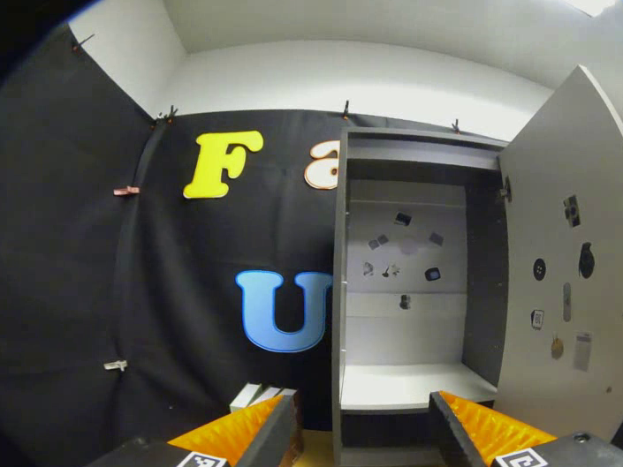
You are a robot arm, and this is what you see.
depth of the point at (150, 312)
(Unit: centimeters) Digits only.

88.6

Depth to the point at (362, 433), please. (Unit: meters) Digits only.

0.548

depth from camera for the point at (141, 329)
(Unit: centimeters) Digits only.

86.7

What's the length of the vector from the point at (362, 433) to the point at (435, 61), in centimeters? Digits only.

206.8

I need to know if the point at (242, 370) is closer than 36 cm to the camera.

No

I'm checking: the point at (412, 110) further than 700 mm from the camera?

Yes

